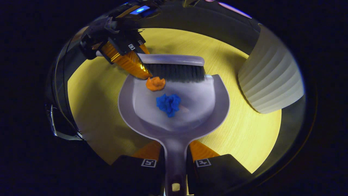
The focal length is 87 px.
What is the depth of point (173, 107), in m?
0.155
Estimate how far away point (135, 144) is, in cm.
14.1
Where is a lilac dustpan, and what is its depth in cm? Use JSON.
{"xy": [190, 109], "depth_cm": 15.9}
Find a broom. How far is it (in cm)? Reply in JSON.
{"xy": [174, 65], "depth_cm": 15.6}
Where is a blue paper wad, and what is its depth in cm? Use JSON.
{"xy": [168, 104], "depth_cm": 15.7}
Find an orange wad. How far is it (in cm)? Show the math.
Location: (155, 84)
Edges: (145, 85), (165, 82)
Size in pixels = sqrt((165 - 145)**2 + (85 - 82)**2) = 20 px
Real size ~ 4.0 cm
Depth = focal length * real size / size in pixels = 87 * 4.0 / 20 = 17.4 cm
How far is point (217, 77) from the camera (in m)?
0.159
